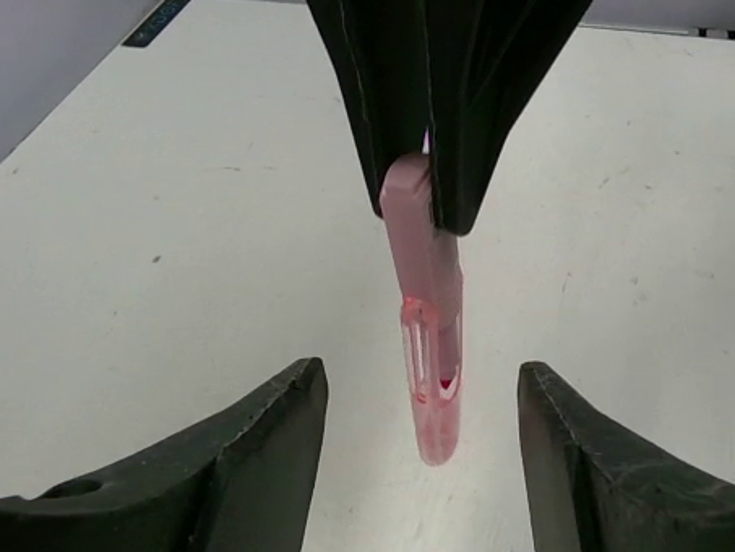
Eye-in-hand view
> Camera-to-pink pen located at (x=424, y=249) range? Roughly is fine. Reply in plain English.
Measured from the camera, the pink pen located at (x=424, y=249) is 0.17 meters away.
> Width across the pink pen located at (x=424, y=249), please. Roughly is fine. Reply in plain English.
The breadth of the pink pen located at (x=424, y=249) is about 0.02 meters.
